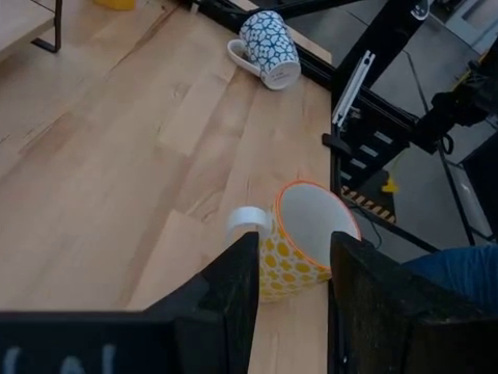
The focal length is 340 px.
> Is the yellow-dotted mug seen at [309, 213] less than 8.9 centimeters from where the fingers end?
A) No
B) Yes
A
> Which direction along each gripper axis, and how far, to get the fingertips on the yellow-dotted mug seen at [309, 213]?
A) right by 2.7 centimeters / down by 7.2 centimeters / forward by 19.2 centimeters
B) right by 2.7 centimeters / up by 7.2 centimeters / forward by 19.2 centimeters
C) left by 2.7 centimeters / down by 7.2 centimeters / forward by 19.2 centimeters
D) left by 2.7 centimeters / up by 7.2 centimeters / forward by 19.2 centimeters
A
